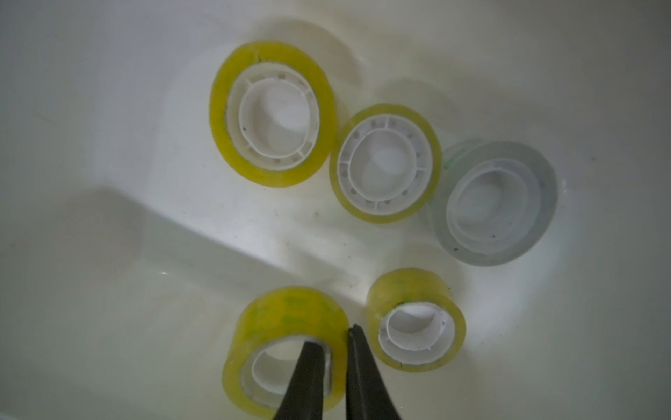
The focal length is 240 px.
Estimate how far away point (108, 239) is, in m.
0.133
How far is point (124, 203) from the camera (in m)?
0.124
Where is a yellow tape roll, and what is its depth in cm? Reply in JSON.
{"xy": [413, 315], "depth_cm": 12.9}
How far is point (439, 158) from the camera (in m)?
0.088
